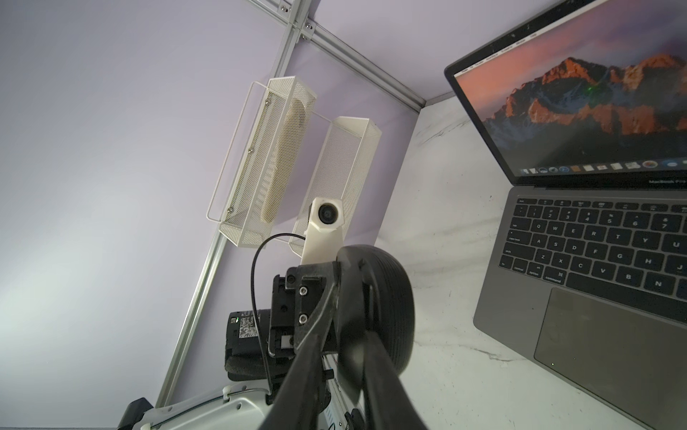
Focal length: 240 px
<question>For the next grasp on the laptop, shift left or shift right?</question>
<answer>right</answer>
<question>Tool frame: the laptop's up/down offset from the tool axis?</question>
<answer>7.8 cm up</answer>
